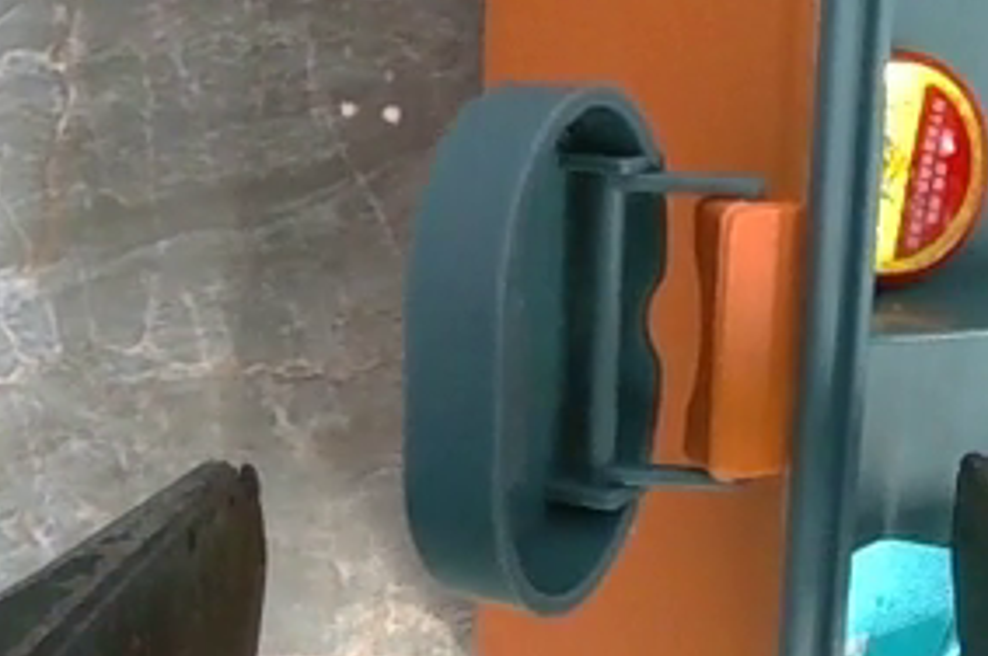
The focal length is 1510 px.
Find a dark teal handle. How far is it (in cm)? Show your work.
Pixel: (514, 350)
Edge pixels: (514, 603), (606, 88)
Apparent size = √((606 - 514)² + (603 - 88)²) = 523 px
Actual size ≈ 4.7 cm
Distance = focal length · actual size / apparent size = 1510 · 4.7 / 523 = 13.6 cm
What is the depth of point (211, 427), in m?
0.253
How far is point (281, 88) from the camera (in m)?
0.246
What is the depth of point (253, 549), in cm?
14.1
